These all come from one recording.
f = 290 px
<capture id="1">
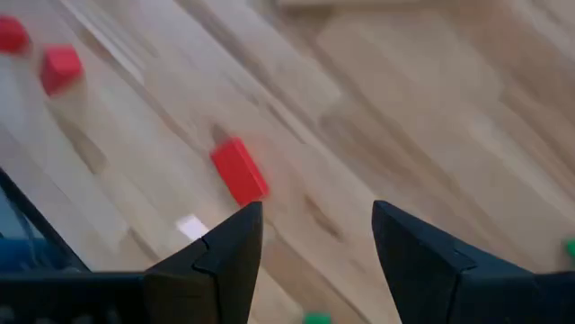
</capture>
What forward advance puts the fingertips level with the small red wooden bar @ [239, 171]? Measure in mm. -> Approximately 157 millimeters.
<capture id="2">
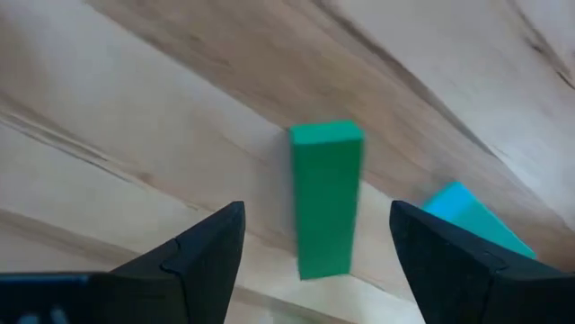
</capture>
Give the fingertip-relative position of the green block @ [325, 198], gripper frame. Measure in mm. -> 3 millimeters to the right, 1 millimeter up, 10 millimeters forward.
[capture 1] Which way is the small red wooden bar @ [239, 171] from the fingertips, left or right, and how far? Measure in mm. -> 61 millimeters to the left.
